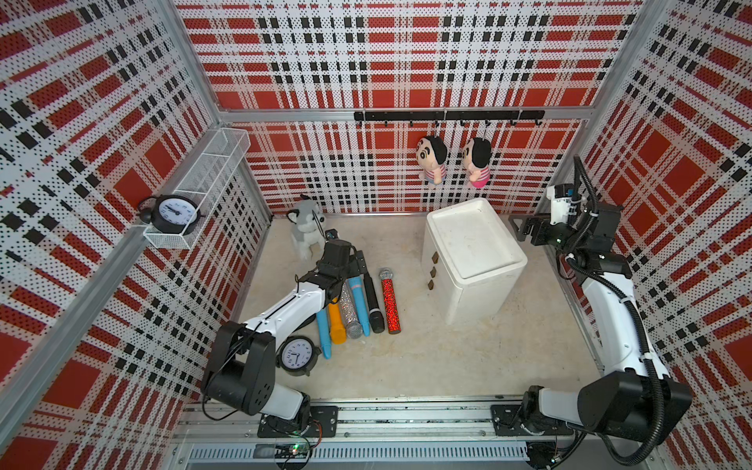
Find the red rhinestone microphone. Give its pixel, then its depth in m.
(391, 310), 0.927 m
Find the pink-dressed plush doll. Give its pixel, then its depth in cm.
(476, 151), 95.5 cm
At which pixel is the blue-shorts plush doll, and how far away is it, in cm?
(431, 152), 93.0 cm
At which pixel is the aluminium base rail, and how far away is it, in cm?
(477, 431), 74.1 cm
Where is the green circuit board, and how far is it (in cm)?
(290, 450), 70.7 cm
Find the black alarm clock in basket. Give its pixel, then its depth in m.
(179, 215), 0.654 m
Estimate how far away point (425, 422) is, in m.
0.760
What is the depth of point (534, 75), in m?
0.849
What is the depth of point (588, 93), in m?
0.887
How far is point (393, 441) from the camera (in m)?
0.729
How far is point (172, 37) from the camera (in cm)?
73.6
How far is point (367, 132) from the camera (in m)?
0.988
